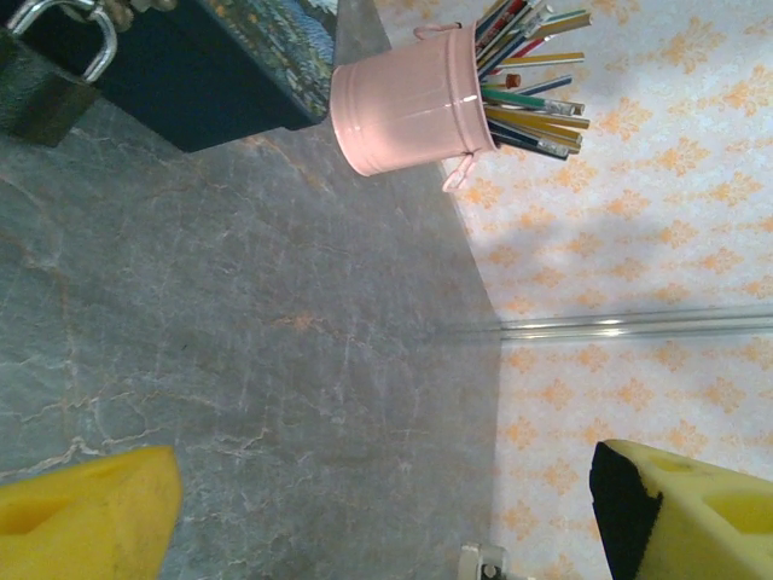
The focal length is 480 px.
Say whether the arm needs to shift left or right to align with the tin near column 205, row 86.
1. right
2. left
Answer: 2
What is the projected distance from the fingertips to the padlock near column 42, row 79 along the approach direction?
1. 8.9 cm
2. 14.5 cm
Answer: 1
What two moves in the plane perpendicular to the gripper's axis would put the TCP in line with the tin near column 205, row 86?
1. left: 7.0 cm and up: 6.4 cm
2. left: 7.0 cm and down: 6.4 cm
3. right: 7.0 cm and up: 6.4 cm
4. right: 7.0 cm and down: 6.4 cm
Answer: 1
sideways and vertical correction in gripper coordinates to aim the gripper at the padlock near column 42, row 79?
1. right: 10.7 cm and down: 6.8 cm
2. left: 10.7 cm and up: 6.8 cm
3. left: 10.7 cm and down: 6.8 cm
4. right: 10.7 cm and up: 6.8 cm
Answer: 2
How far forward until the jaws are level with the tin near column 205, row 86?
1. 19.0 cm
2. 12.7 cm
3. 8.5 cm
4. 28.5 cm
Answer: 2
